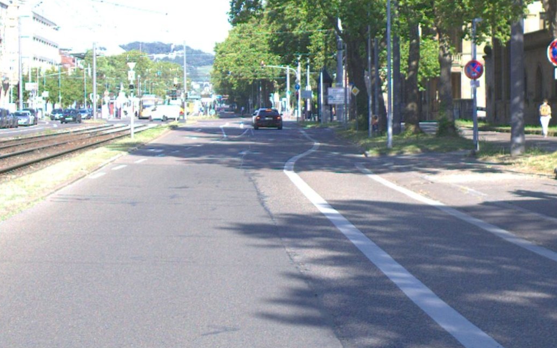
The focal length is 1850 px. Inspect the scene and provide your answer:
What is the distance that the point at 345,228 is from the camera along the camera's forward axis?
77.8 feet

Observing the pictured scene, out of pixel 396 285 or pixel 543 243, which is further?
pixel 543 243

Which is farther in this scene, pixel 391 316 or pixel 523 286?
pixel 523 286

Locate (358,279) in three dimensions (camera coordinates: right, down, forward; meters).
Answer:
(0.72, 0.94, 16.71)

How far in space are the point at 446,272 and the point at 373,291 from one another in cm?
225

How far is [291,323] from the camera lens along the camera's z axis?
13.2 meters

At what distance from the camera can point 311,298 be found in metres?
15.1

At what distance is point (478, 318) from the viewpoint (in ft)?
45.5

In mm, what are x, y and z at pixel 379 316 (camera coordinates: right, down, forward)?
(741, 1047, 13708)

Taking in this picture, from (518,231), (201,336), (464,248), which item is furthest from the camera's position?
(518,231)

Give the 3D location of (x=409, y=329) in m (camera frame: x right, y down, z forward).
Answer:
(0.91, 1.08, 13.02)

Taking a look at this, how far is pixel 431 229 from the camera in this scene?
2409 cm

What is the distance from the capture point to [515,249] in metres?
21.2

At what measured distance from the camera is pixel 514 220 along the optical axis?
2664cm

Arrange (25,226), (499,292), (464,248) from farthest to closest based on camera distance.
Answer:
(25,226) → (464,248) → (499,292)

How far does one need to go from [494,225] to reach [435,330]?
12.8m

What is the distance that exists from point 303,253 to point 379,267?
5.16 ft

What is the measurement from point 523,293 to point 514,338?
3497mm

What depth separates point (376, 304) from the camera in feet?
48.2

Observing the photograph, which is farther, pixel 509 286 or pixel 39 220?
pixel 39 220

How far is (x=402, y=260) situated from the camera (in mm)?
18884

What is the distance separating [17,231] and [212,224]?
10.3ft

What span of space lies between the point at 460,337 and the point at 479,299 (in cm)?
284
